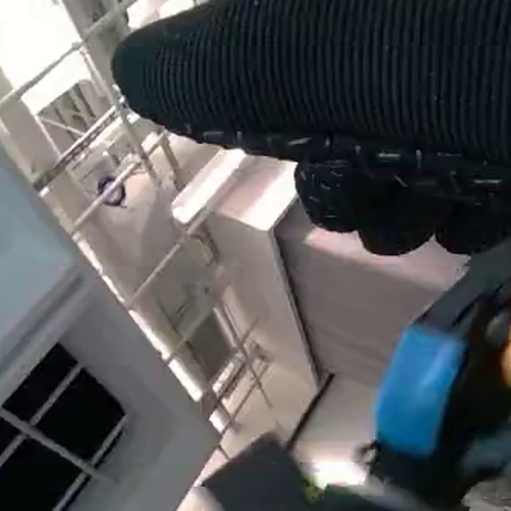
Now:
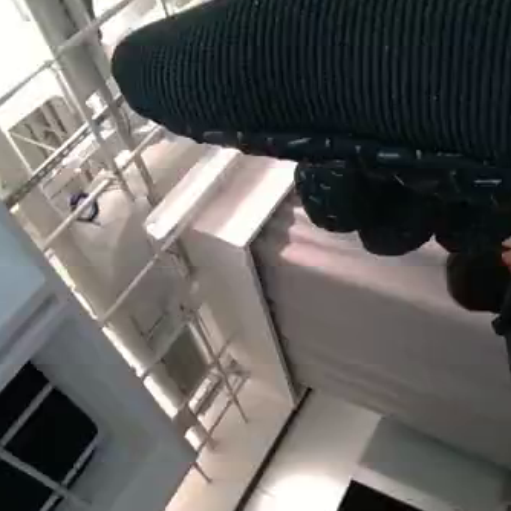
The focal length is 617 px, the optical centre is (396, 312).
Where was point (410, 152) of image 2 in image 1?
on the gripper
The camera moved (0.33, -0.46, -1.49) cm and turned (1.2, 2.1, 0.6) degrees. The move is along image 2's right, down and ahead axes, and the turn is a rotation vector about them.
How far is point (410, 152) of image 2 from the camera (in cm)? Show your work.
Same point in image 1: it moves with the camera, so can't triangulate
Depth by eye ≈ 7.3 cm
